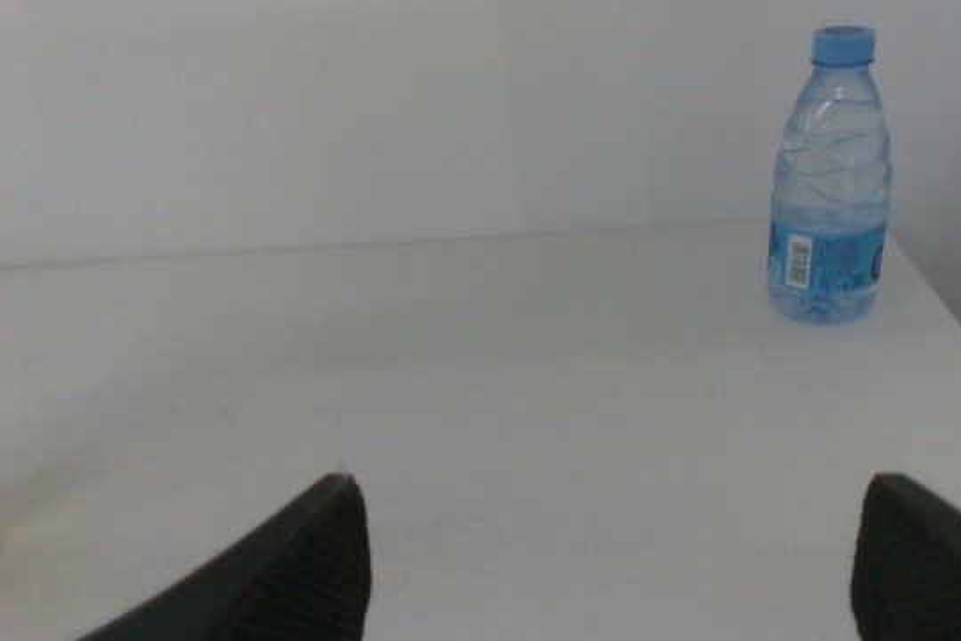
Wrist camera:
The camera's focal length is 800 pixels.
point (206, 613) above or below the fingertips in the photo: Below
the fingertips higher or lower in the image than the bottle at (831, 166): Lower
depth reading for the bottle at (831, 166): 44 cm
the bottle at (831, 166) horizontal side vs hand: Right
